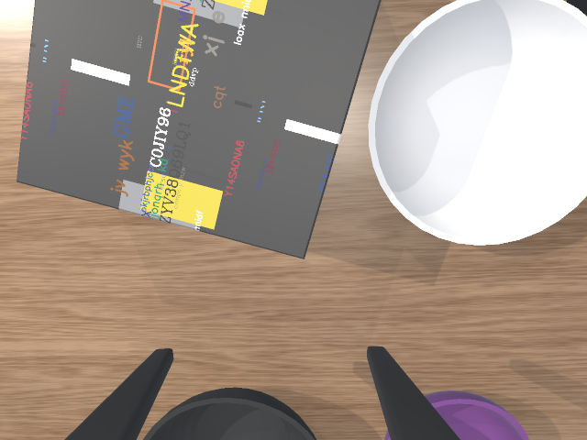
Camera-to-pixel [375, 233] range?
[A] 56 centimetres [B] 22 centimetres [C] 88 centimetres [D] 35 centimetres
[B] 22 centimetres
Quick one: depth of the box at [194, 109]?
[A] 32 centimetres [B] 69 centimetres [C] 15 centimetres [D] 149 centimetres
[C] 15 centimetres
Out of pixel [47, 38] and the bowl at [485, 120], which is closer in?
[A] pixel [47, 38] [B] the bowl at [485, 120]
[A] pixel [47, 38]
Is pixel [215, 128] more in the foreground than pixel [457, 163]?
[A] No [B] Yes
[B] Yes
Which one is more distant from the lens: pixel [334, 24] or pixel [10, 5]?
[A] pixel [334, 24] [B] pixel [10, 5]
[B] pixel [10, 5]
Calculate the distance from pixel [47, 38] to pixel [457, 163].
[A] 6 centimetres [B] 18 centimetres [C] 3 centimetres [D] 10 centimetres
[B] 18 centimetres
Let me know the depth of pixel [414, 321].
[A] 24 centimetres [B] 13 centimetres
[A] 24 centimetres
